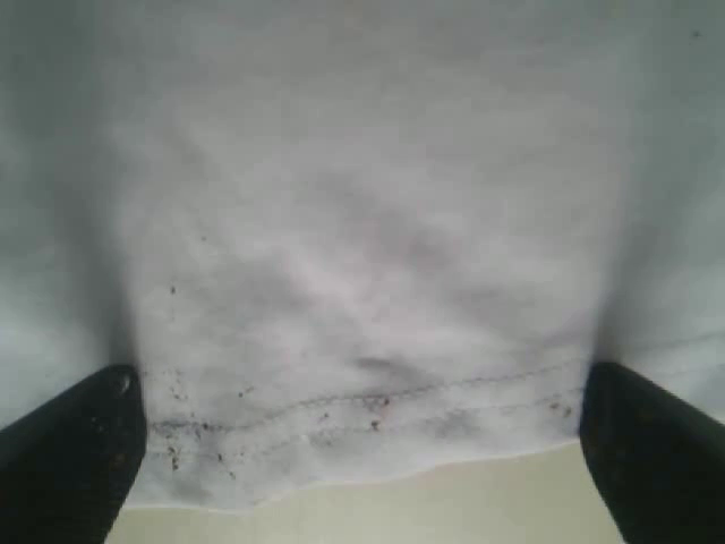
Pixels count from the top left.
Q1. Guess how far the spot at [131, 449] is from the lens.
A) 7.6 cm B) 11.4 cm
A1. B

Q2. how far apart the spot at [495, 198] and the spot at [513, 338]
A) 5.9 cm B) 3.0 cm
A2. B

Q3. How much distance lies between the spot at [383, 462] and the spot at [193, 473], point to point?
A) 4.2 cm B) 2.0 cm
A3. A

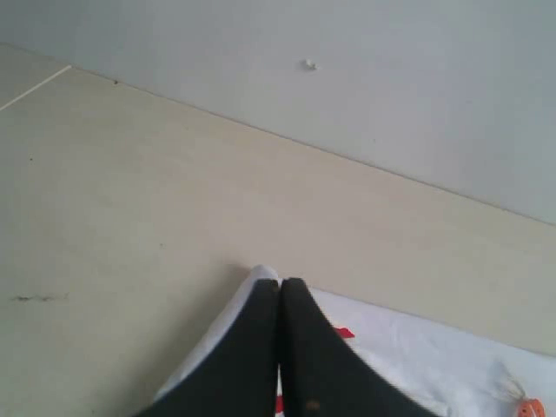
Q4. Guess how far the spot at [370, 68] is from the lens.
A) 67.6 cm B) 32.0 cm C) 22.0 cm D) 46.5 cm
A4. D

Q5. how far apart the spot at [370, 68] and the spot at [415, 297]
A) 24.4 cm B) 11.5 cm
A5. A

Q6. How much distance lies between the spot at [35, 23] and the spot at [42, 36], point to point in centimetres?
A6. 2.3 cm

